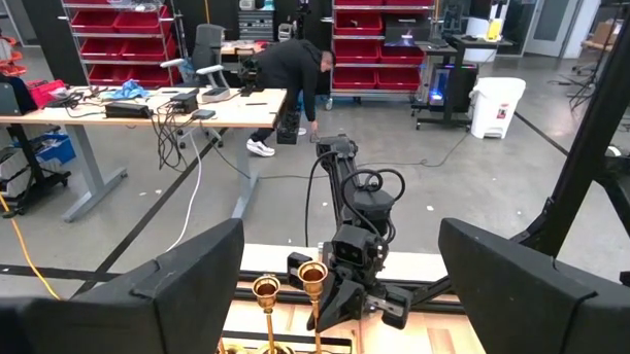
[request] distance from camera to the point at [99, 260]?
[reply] 2.064 metres
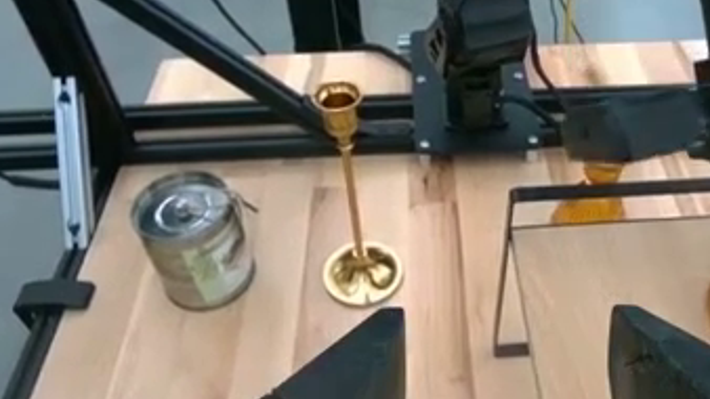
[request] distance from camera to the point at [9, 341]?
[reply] 1.635 metres
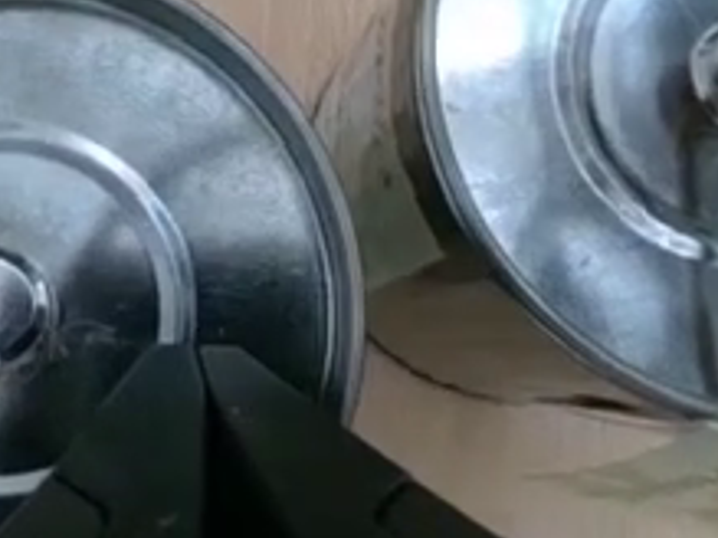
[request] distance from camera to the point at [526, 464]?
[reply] 0.201 metres
